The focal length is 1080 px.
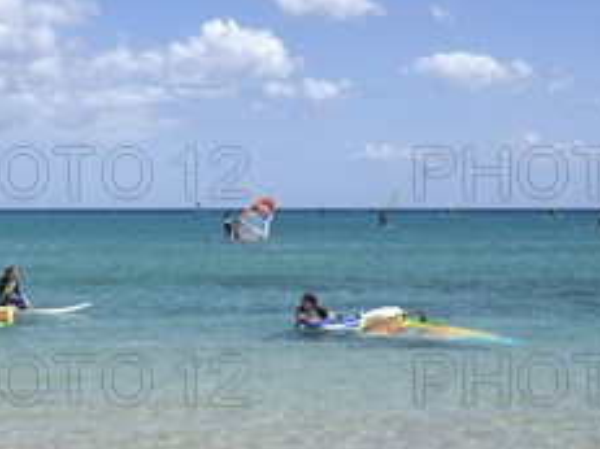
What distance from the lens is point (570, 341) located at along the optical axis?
2461cm

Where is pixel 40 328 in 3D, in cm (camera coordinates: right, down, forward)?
(-639, 258, 2608)

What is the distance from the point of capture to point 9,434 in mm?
13281

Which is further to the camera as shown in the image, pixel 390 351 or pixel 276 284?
pixel 276 284

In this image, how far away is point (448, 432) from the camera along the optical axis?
14.2 meters

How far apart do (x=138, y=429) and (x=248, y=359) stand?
23.1ft

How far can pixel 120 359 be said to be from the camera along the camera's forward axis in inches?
804

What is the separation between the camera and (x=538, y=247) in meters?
82.7

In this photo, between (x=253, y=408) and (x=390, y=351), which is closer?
(x=253, y=408)

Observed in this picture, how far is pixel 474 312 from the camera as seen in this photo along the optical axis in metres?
32.0

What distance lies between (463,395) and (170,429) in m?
5.27

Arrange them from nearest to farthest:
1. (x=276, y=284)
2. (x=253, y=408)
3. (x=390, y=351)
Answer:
(x=253, y=408) < (x=390, y=351) < (x=276, y=284)

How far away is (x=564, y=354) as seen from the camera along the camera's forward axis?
22.3 m

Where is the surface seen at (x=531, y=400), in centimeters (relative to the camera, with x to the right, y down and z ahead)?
(338, 264, 1666)

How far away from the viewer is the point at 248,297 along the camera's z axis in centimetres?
3639

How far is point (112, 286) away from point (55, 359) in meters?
20.7

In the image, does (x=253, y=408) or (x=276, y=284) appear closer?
(x=253, y=408)

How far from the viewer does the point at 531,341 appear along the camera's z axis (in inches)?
967

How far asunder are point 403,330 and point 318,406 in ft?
29.3

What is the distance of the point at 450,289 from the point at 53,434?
97.4ft

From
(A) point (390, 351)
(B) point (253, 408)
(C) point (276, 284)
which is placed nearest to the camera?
(B) point (253, 408)

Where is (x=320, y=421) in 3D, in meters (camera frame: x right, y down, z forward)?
(0.26, 2.63, 14.51)

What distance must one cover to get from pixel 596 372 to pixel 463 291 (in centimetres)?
2069
